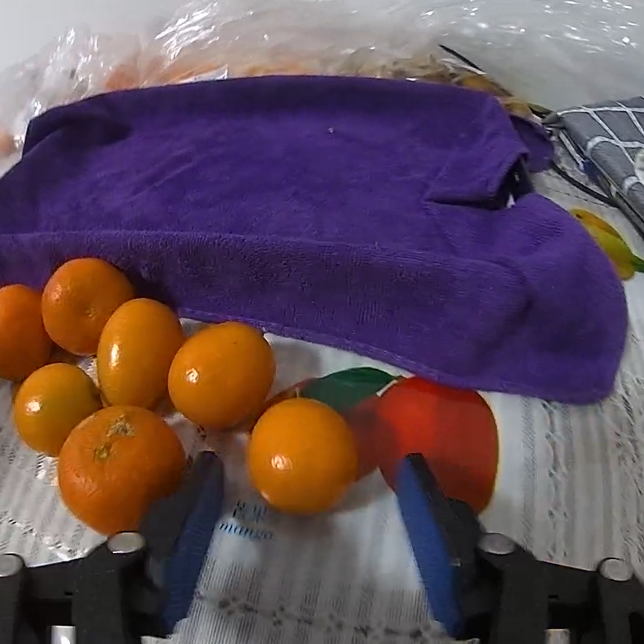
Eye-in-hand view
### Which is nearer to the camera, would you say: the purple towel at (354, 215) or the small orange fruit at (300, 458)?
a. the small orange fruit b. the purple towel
a.

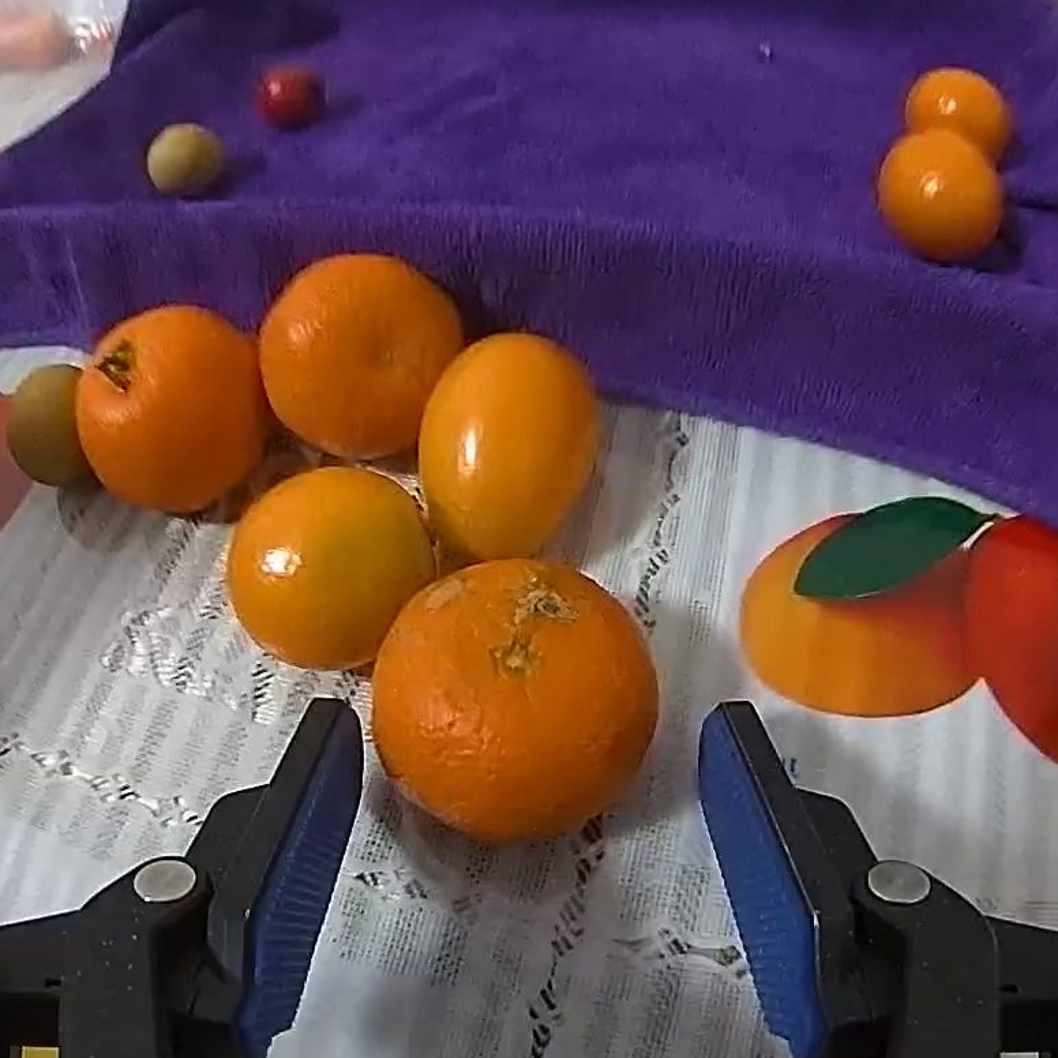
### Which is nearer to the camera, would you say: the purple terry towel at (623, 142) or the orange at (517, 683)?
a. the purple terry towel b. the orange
b.

